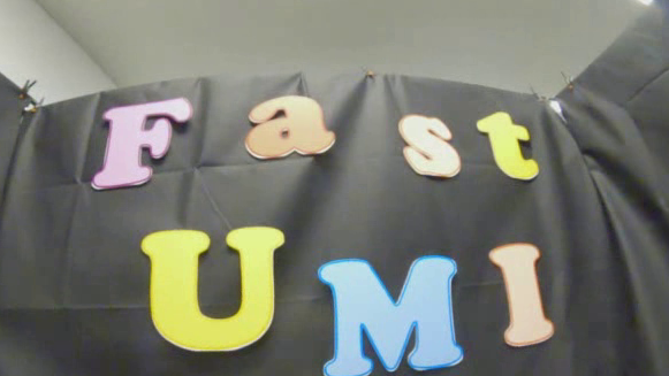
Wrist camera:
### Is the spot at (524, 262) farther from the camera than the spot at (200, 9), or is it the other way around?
The spot at (200, 9).

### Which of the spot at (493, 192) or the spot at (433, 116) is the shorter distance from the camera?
The spot at (493, 192).

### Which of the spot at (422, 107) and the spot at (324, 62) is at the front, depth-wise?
The spot at (422, 107).

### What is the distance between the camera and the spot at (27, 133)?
~38.7 inches.

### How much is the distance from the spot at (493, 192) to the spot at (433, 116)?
~13.0 inches.

